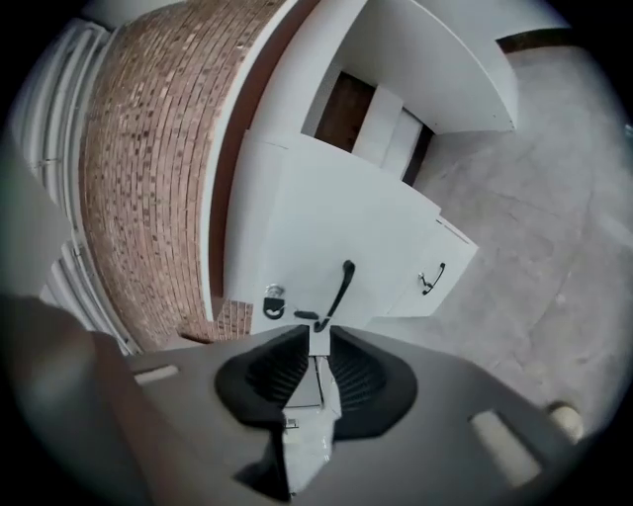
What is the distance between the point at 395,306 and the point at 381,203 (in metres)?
0.389

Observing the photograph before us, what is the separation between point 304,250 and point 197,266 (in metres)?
1.034

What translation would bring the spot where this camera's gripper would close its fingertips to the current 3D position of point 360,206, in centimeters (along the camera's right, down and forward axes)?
(4.8, -9.7, 2.8)

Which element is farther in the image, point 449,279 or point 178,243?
point 178,243

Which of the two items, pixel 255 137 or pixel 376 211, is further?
pixel 255 137

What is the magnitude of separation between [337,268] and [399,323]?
2.426 feet

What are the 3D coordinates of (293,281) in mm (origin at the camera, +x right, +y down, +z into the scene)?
(-26, 32, 162)

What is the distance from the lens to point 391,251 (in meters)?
0.162

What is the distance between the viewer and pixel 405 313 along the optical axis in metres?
0.439

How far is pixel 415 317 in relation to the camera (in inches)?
23.38

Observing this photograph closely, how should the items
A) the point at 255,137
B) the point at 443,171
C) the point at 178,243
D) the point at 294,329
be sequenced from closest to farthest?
the point at 294,329 < the point at 255,137 < the point at 443,171 < the point at 178,243

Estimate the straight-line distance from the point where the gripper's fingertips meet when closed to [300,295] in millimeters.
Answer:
67

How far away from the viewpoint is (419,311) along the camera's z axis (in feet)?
1.522

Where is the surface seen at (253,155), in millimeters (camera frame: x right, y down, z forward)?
(-91, -139, 184)

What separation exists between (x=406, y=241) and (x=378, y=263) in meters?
0.043

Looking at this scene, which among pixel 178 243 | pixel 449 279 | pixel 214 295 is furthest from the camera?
pixel 178 243

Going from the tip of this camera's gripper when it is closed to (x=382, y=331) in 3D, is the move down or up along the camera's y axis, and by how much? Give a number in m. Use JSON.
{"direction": "down", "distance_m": 0.402}

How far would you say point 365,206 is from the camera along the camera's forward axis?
0.135 m

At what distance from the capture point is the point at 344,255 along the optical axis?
15.6 cm

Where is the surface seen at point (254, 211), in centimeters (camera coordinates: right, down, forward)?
(-9.7, -6.3, 22.0)

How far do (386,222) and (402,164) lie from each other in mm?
799

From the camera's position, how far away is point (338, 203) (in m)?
0.131

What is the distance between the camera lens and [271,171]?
199 millimetres

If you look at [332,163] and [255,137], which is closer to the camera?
[332,163]

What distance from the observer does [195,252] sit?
0.785 metres

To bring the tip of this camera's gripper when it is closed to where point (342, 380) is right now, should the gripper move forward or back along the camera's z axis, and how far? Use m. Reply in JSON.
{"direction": "back", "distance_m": 0.025}

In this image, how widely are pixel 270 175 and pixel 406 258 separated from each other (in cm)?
21.9
